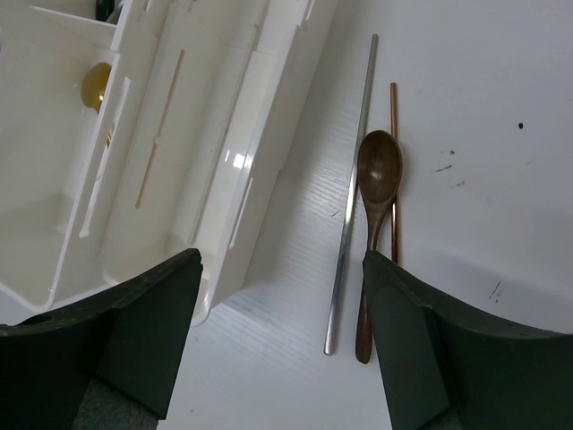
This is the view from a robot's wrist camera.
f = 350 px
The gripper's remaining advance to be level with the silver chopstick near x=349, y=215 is 81 millimetres.
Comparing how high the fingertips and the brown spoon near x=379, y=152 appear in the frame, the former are lower.
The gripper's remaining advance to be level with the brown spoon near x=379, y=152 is 99 millimetres.
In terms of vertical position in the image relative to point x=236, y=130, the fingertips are further down.
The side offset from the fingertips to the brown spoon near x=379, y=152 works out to 61 millimetres to the right.
